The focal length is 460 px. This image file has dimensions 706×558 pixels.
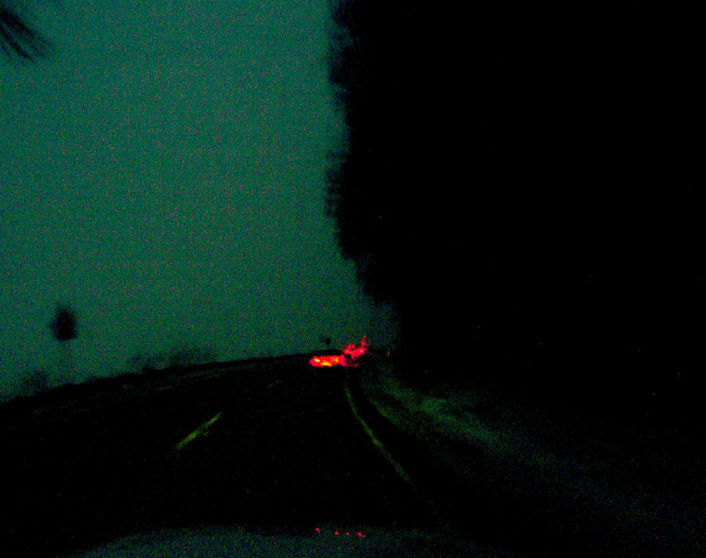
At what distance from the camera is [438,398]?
1413 centimetres

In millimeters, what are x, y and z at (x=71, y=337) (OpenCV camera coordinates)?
(-7979, 1553, 11809)

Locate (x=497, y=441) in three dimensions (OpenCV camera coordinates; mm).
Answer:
(2567, 2890, 8392)

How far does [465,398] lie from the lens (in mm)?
13187

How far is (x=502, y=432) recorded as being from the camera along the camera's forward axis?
8.75m

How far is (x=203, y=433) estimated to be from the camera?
25.5 ft

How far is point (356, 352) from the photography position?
4227 cm

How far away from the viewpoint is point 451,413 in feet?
38.3

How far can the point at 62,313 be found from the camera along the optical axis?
1182 cm

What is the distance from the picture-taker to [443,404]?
13.1 m

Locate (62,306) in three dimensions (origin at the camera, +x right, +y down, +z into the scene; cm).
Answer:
(-823, 68, 1192)

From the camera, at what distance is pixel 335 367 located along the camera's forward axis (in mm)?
29512
